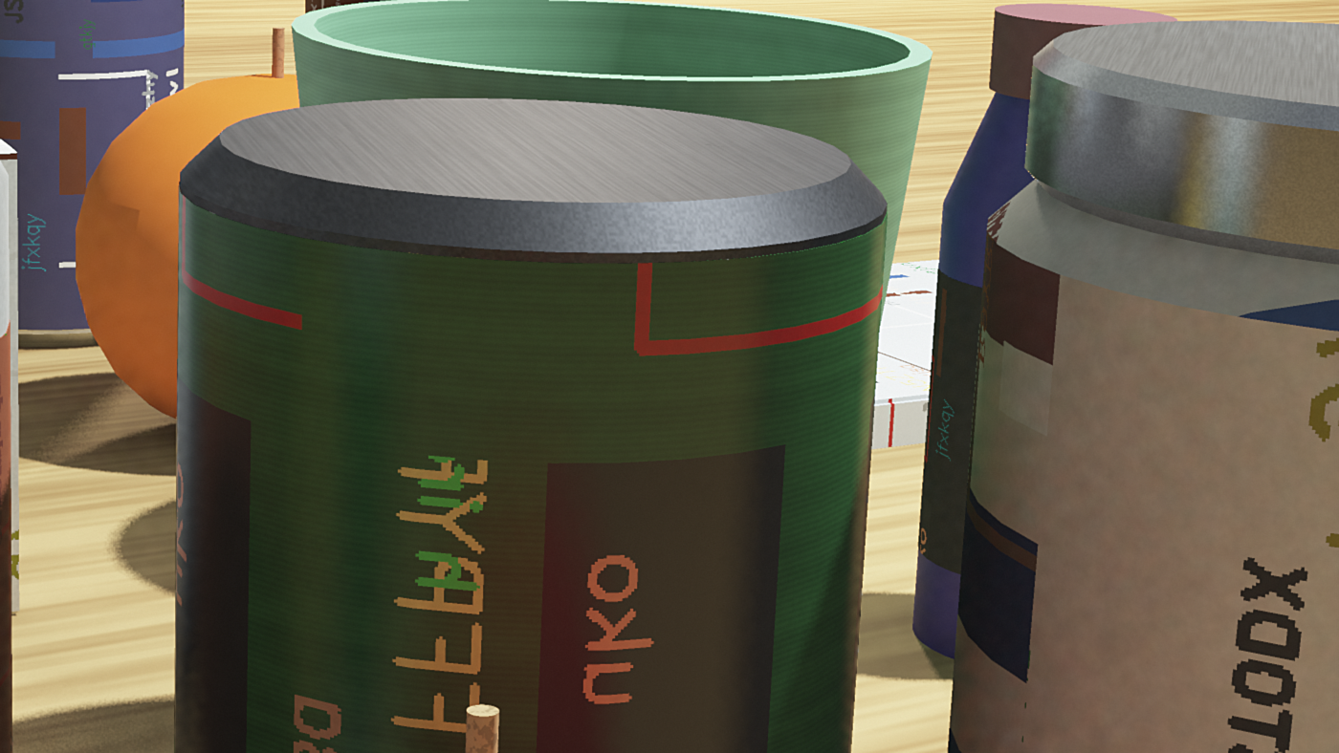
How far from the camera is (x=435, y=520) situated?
27.4cm

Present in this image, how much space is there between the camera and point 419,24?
42.1cm

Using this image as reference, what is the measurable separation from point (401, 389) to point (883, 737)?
0.634 feet

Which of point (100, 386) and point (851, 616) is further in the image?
point (100, 386)

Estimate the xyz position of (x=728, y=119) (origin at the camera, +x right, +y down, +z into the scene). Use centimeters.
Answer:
(0.7, -2.9, 32.6)

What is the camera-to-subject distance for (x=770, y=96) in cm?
35.7

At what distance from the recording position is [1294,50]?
31.0 centimetres

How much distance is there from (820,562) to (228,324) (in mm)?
64

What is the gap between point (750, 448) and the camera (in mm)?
280

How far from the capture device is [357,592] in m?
0.278

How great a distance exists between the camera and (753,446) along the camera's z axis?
0.918 ft

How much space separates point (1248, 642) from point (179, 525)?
0.361 feet

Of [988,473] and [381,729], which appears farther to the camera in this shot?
[988,473]

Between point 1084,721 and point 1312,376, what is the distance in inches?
1.75

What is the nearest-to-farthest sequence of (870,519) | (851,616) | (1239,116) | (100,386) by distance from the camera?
(1239,116) → (851,616) → (870,519) → (100,386)

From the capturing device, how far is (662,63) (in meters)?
0.434

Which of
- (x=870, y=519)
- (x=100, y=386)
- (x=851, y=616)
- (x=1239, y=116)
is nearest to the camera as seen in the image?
(x=1239, y=116)

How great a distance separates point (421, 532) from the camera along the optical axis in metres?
0.274

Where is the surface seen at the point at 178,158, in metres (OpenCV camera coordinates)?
(-0.097, -0.043, 0.565)

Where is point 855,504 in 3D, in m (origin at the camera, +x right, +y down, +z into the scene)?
(0.019, 0.013, 0.298)

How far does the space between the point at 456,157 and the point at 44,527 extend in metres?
0.264

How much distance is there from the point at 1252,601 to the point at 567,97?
0.386ft
